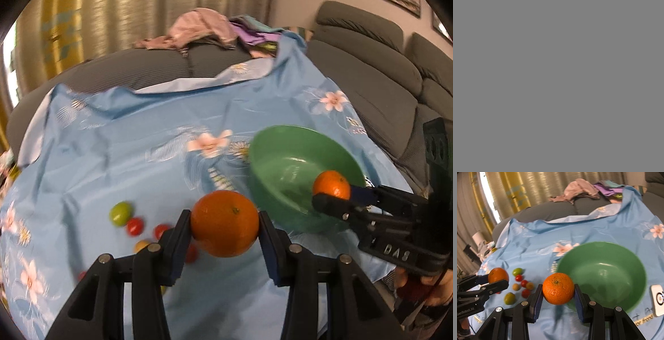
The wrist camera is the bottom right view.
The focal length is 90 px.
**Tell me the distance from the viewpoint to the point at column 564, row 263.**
approx. 8.8 inches

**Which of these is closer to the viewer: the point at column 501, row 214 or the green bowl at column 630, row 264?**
the green bowl at column 630, row 264

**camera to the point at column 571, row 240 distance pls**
approx. 16.1 inches

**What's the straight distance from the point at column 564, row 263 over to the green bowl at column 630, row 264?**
approx. 6.9 inches

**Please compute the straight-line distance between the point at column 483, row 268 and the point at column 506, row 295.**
approx. 16.6 inches

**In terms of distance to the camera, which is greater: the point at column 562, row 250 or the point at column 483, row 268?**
the point at column 483, row 268

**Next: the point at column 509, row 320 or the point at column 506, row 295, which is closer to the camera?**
the point at column 509, row 320

